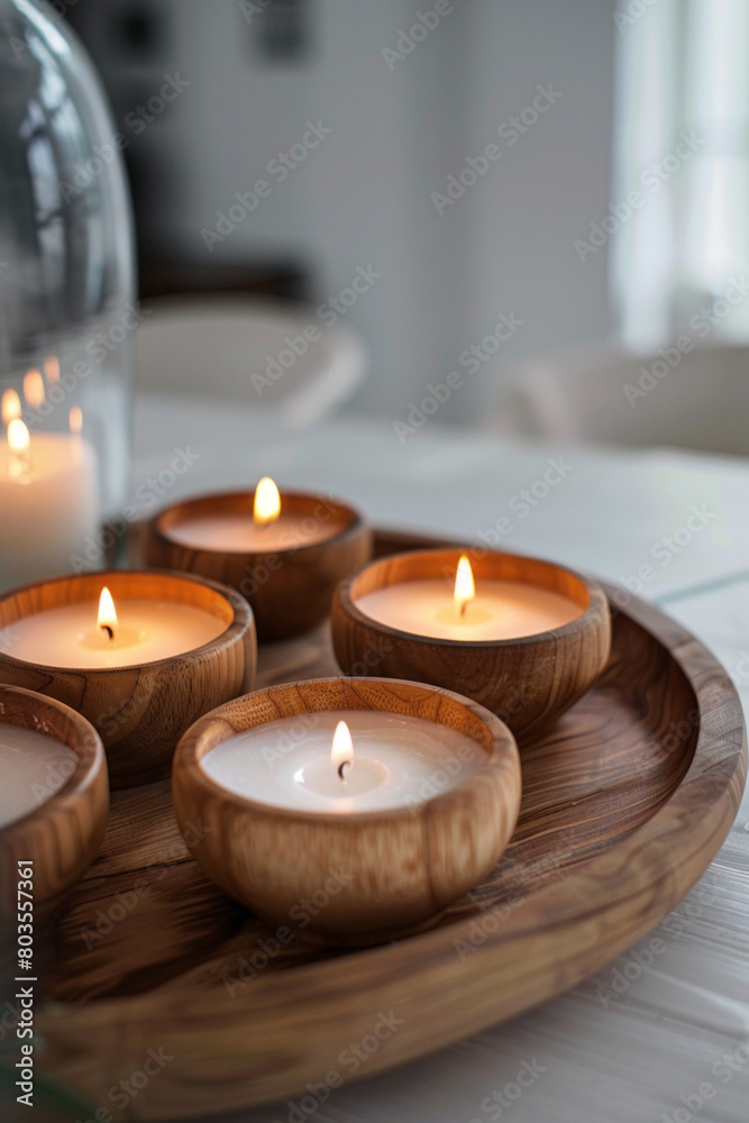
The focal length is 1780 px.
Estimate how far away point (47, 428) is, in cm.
203.7
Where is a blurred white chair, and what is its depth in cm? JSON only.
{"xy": [249, 356], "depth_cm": 350.7}
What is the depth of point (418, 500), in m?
2.360
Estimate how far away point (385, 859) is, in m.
1.447
